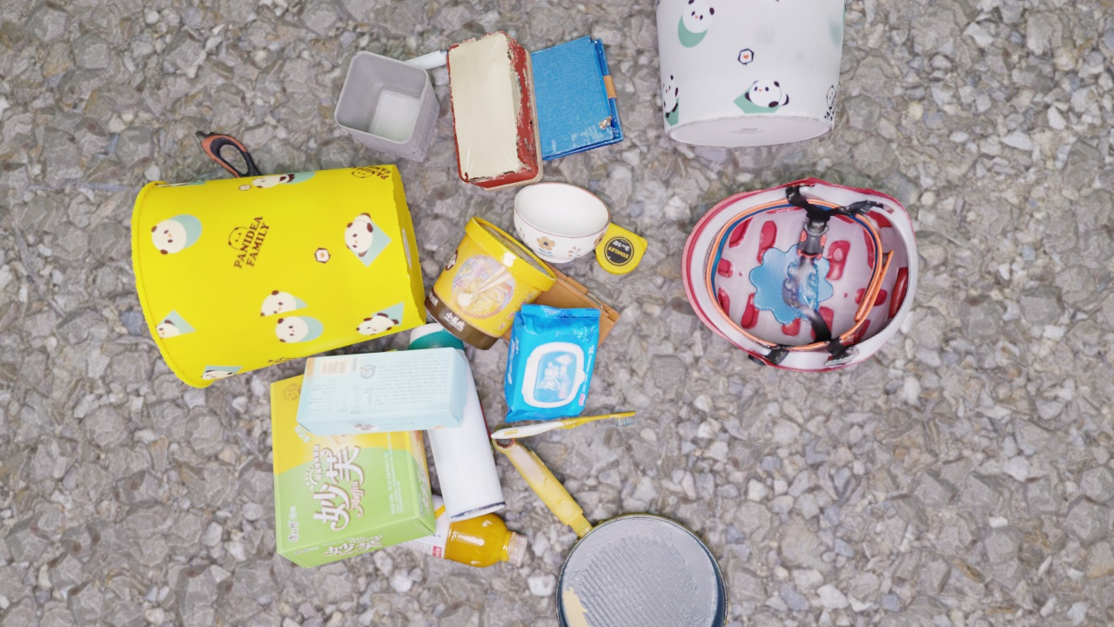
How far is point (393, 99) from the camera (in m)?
0.891
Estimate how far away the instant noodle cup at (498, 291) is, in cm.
90.2
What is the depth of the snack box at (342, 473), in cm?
89.7
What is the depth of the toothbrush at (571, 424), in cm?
91.2
